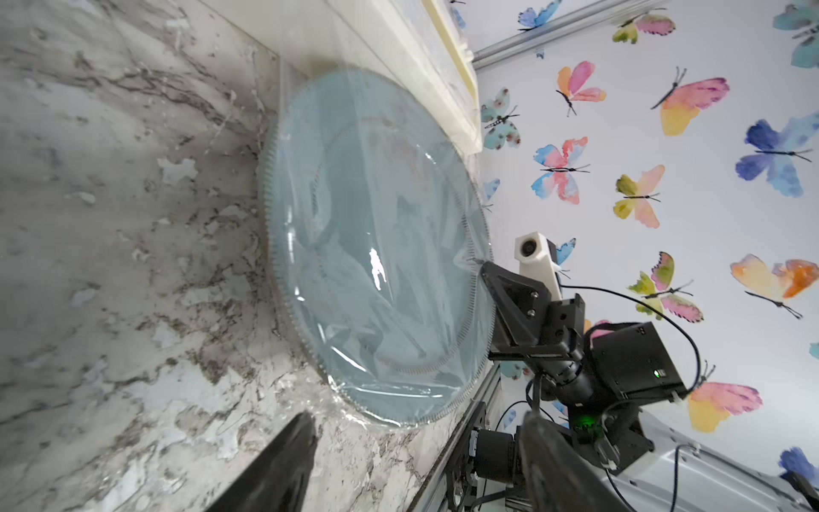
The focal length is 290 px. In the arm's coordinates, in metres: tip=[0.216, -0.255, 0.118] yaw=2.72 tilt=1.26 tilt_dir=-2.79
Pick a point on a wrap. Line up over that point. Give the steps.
Wrap: at (376, 266)
Going straight down, the gripper lands at: (216, 399)
Error right in the picture ≈ 0.041 m
Error up in the picture ≈ 0.063 m
Picture right, in the arm's axes = (cos(yaw), sin(yaw)) = (cos(2.72), sin(2.72)) = (-0.912, 0.409)
Picture up, in the arm's axes = (-sin(yaw), cos(yaw)) = (-0.409, -0.912)
Move = error right × picture right + error up × picture up = 0.041 × (-0.912, 0.409) + 0.063 × (-0.409, -0.912) = (-0.063, -0.041) m
New position = tip + move = (0.216, -0.255) + (-0.063, -0.041) = (0.153, -0.296) m
Length of the move = √((-0.063)² + (-0.041)²) = 0.075 m
Lined up before moving (within 0.02 m)? 0.075 ≥ 0.02, so no
